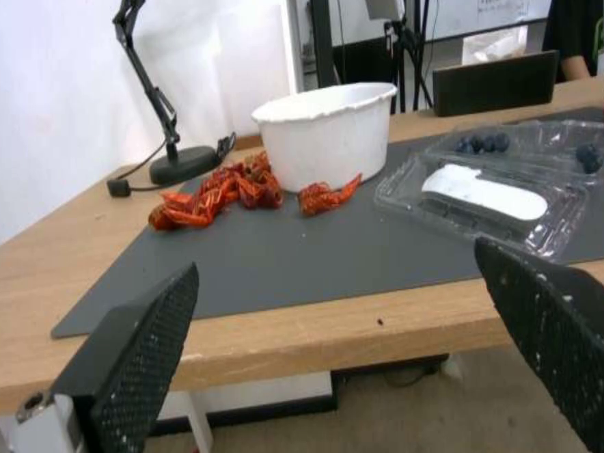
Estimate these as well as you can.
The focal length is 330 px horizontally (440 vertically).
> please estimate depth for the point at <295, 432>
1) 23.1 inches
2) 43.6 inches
2
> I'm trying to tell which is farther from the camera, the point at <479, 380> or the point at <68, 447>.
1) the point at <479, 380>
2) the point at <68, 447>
1
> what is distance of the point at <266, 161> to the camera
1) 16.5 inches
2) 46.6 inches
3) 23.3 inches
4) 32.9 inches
3
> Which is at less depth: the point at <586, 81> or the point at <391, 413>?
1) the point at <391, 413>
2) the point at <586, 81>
2
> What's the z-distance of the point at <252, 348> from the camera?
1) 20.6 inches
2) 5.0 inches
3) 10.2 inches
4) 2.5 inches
3
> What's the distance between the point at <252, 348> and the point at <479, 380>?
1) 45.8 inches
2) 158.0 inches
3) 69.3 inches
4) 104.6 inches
1
